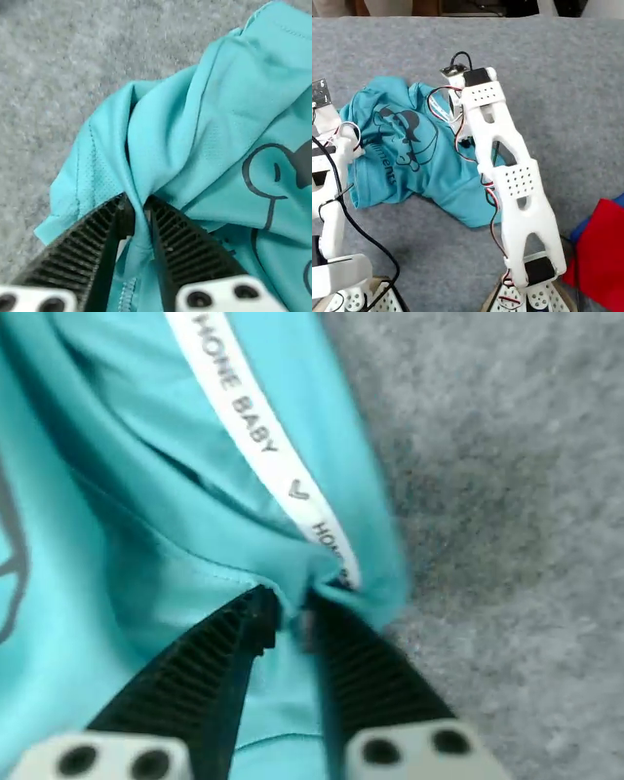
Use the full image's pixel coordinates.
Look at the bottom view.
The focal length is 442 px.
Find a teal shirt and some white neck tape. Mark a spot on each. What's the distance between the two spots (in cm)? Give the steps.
Teal shirt: pixel (147, 537), depth ≈ 11.7 cm
White neck tape: pixel (264, 448), depth ≈ 9.8 cm
Offset across the image ≈ 3.8 cm
Depth offset = 11.7 - 9.8 = 1.9 cm
Straight-line distance = √(offset across the image² + depth offset²) = √(3.8² + 1.9²) = 4.2 cm
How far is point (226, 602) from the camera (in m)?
0.123
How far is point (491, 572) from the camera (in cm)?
11.6
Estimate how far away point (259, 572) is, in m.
0.117
